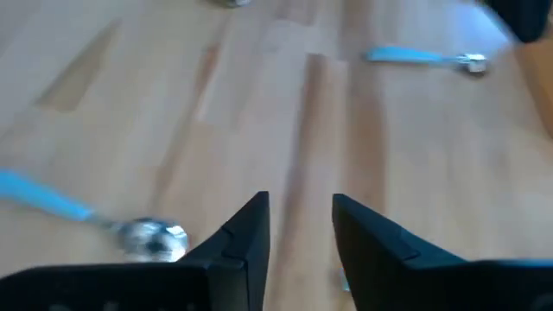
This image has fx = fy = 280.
Prompt: After turning this image 90 degrees to the right, is the handle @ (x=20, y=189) in the bottom or top half?
Response: Top

Prompt: In the camera image, with column numbers increasing rightward, does the handle have a larger or smaller column number than the gripper?
Response: Smaller

